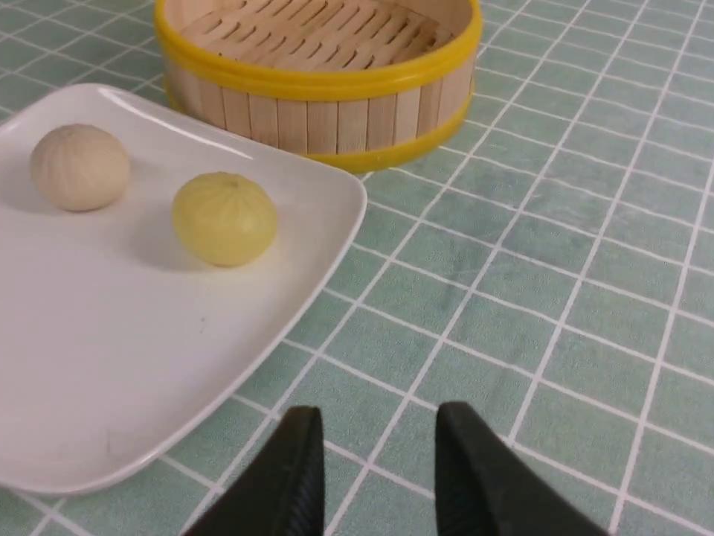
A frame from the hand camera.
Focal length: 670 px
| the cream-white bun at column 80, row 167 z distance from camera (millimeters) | 367 |
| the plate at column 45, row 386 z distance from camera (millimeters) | 300 |
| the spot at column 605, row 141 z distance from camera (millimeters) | 476 |
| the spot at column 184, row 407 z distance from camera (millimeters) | 290 |
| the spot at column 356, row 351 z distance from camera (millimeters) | 327 |
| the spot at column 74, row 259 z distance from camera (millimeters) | 360 |
